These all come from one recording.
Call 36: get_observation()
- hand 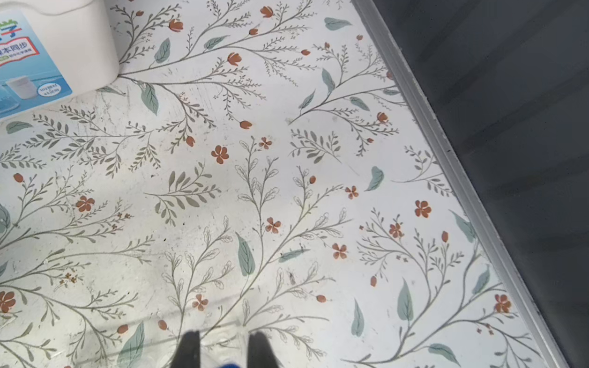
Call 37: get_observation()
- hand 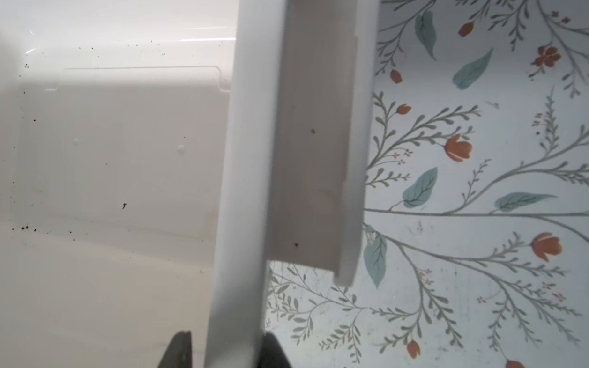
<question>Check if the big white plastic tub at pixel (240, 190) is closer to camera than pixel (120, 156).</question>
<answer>Yes</answer>
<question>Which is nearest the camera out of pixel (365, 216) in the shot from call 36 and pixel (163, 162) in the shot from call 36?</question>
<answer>Pixel (163, 162) in the shot from call 36</answer>
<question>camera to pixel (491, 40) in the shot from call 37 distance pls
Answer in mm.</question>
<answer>Approximately 246 millimetres</answer>
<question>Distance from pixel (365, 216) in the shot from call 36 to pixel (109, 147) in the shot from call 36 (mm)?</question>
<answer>Approximately 247 millimetres</answer>
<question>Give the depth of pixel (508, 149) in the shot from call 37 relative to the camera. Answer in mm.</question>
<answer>Approximately 244 millimetres</answer>
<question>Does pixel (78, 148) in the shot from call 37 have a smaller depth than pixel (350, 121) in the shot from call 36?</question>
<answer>Yes</answer>
